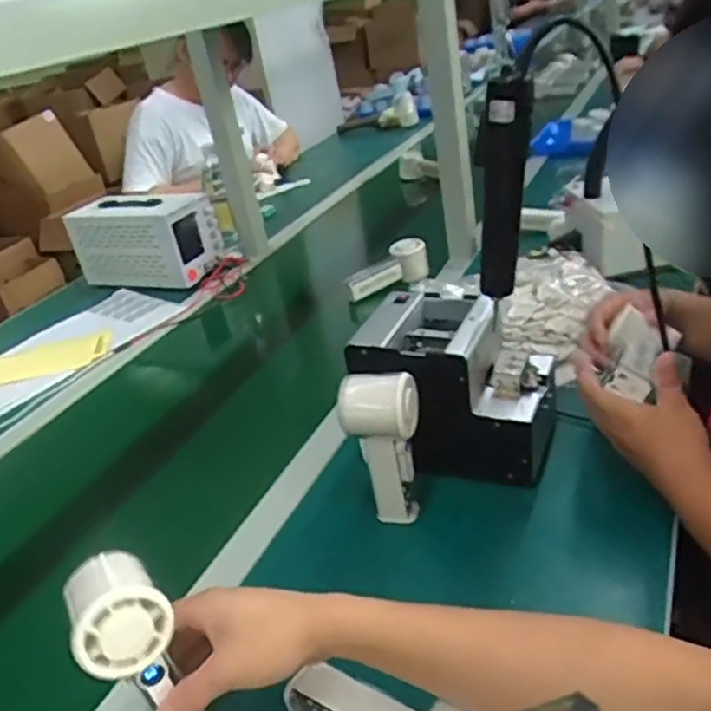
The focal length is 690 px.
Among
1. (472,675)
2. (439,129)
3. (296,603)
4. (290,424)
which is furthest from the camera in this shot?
(290,424)

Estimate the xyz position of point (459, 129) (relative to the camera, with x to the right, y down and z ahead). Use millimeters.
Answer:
(162, -354, 1079)

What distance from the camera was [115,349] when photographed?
1.101 m

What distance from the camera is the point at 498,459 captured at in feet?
2.188

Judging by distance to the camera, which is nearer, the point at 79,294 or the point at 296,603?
the point at 296,603

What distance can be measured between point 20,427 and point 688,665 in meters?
0.875

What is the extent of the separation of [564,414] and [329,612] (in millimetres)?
420

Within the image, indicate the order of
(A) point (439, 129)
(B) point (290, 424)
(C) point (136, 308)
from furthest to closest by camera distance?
(B) point (290, 424), (C) point (136, 308), (A) point (439, 129)

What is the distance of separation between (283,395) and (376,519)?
1077mm

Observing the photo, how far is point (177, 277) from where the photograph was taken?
128.6 centimetres

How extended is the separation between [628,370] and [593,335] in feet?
0.332

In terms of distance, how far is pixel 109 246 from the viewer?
4.355 ft

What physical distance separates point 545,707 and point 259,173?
5.455 ft

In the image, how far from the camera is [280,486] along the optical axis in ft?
2.183

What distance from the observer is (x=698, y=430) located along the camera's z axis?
1.879ft

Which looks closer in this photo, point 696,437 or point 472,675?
point 472,675

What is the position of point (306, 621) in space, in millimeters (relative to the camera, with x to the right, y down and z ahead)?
(-31, 166, 430)

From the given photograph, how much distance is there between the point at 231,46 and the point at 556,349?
130.9cm

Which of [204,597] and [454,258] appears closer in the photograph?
[204,597]

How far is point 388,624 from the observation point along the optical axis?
41.6 centimetres

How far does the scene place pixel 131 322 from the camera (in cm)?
119.6

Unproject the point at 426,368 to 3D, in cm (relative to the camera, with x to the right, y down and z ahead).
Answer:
(6.6, 1.3, 64.4)

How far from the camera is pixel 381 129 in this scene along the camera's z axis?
91.76 inches
